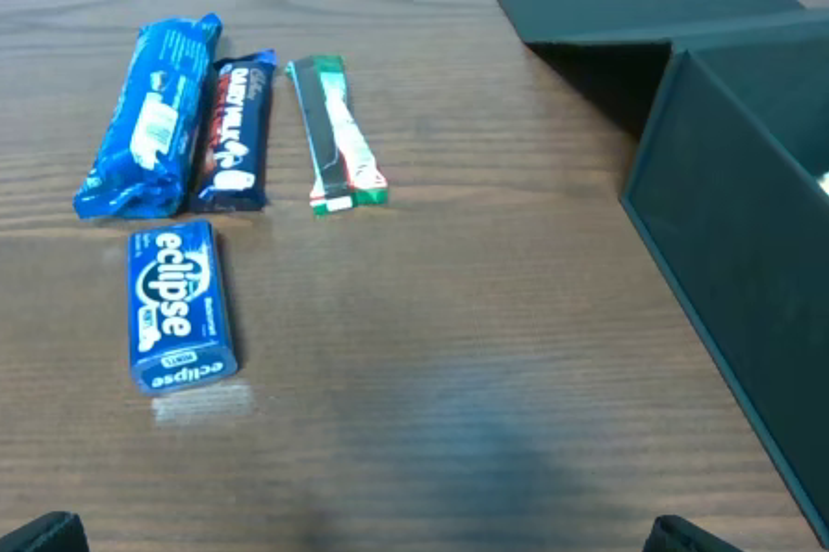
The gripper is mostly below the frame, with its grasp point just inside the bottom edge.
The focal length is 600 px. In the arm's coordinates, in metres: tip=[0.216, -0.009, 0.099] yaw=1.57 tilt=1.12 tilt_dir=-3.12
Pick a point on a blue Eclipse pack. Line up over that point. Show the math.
Blue Eclipse pack: at (182, 351)
Spot straight below the gripper: below the image
Error right in the image ≈ -0.072 m
Error up in the image ≈ 0.107 m
Image right, in the arm's axes = (cos(yaw), sin(yaw)) = (cos(1.57), sin(1.57)) = (0.001, 1.000)
Image up, in the arm's axes = (-sin(yaw), cos(yaw)) = (-1.000, 0.001)
Move = error right × image right + error up × image up = -0.072 × (0.001, 1.000) + 0.107 × (-1.000, 0.001) = (-0.107, -0.072) m
New position = tip + move = (0.216, -0.009) + (-0.107, -0.072) = (0.109, -0.081) m
Distance to move = √((-0.107)² + (-0.072)²) = 0.129 m
Lined up to begin with (within 0.02 m)? 0.129 ≥ 0.02, so no
